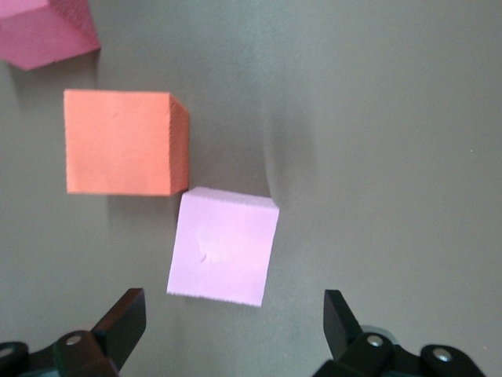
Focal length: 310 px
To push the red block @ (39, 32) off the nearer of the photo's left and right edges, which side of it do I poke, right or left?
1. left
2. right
2
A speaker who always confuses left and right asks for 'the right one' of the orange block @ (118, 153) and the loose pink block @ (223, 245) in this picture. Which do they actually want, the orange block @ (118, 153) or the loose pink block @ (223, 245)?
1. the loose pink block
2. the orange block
2
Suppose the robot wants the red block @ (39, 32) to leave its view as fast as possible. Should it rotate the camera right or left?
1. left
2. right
2
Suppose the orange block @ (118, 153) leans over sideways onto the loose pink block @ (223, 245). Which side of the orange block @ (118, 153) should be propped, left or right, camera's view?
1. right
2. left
1
